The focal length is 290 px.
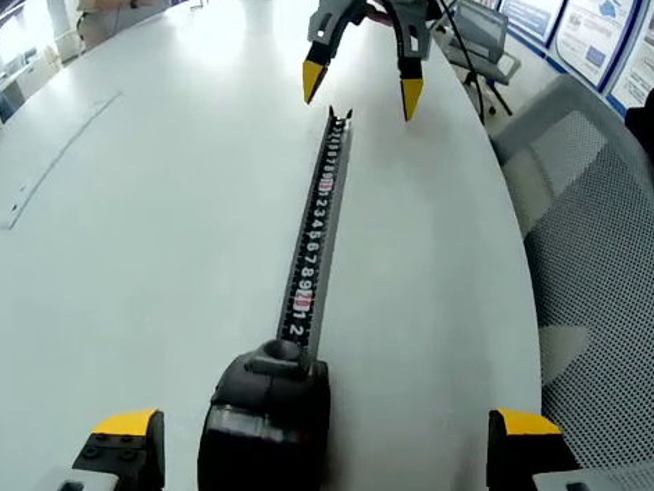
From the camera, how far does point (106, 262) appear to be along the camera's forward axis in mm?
197

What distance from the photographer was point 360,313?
19.1 cm

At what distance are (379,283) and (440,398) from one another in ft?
0.297

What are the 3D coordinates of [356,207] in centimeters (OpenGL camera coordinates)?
(2.4, 3.1, -24.3)

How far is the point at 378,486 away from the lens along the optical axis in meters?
0.128

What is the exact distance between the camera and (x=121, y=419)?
0.245ft

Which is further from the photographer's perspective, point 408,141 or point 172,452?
point 408,141

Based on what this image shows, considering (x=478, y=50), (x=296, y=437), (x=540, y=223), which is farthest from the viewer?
(x=478, y=50)

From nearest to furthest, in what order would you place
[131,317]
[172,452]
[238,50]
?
[172,452]
[131,317]
[238,50]

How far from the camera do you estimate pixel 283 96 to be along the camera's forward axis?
345mm

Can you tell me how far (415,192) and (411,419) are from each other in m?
0.192

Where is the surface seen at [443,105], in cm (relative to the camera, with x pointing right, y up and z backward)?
(16.8, 21.4, -38.2)

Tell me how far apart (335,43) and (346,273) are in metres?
0.228

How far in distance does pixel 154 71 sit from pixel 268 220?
460 millimetres

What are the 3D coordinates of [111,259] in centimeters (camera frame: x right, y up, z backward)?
(-17.9, -0.5, -19.9)

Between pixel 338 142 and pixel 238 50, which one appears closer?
pixel 338 142

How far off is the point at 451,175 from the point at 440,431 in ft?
0.789

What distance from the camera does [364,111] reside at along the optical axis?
1.104 ft

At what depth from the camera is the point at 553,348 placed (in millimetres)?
203

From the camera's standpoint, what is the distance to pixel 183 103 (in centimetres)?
33.5

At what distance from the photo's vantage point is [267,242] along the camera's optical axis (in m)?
0.217

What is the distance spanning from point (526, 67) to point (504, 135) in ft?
9.158
